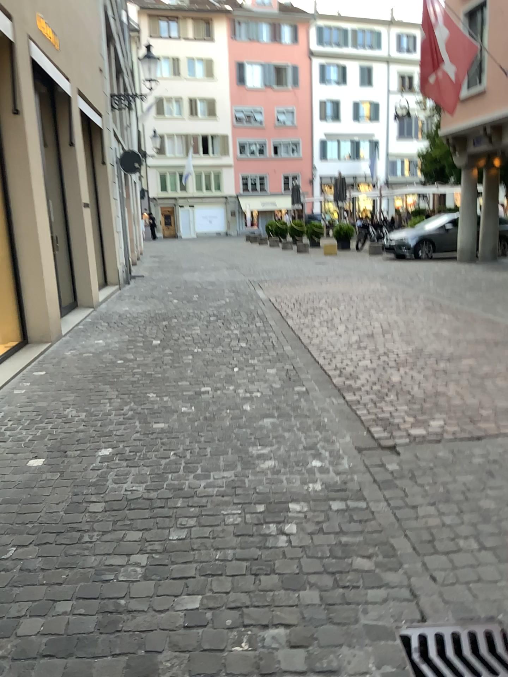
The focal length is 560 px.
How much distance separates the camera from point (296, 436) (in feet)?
11.8

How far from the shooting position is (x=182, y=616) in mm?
1945

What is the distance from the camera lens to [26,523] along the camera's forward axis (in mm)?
2557

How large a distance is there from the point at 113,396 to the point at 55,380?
0.79m

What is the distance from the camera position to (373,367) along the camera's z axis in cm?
482

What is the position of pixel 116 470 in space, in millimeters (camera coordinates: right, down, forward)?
(-757, 775, 3131)

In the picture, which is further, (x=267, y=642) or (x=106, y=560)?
(x=106, y=560)

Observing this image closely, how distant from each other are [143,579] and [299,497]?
0.92 meters

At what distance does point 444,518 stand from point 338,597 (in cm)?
76

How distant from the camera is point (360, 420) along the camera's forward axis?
3879 mm

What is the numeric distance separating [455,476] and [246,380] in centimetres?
214

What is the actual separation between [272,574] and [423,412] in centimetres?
215

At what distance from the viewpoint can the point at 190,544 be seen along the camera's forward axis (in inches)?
93.6

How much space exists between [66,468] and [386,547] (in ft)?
5.97

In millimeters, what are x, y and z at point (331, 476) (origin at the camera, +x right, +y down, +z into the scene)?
(416, 775, 3018)

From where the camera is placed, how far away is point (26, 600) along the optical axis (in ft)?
6.68

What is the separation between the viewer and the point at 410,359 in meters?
4.93

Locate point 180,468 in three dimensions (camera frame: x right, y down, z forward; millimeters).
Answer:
(-407, 764, 3146)

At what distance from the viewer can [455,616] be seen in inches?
76.9
